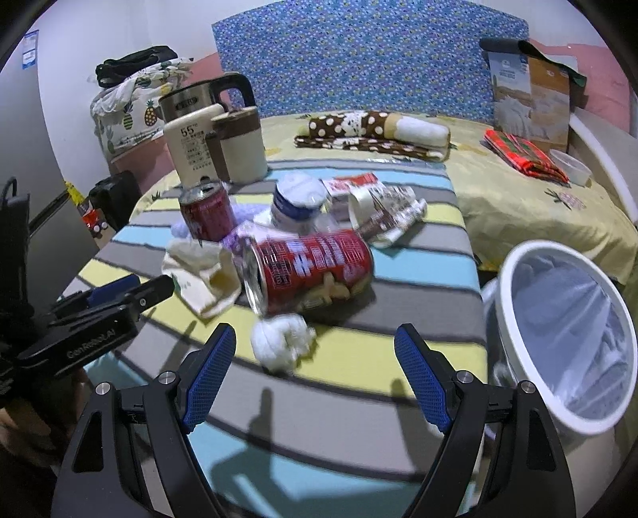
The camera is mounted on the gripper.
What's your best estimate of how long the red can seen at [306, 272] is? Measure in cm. approximately 9.5 cm
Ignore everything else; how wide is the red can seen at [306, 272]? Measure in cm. approximately 4.8 cm
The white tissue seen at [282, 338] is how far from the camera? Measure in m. approximately 0.147 m
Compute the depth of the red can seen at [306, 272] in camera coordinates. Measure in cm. approximately 15.1 cm
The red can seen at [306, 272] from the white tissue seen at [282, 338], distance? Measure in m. approximately 0.044 m
